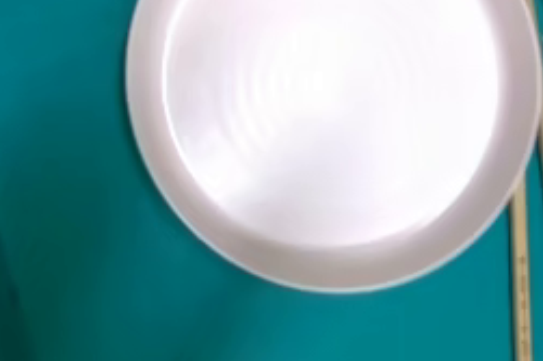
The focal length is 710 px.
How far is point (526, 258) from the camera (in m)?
0.338
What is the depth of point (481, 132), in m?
0.331
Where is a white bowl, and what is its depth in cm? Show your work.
Location: (336, 57)
Endpoints: (126, 78), (539, 78)
Apparent size = 539 − 126 = 413 px
True size ≈ 18.5 cm
Depth = focal length × true size ÷ apparent size = 710 × 18.5 ÷ 413 = 31.8 cm
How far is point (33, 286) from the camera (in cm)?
29.6
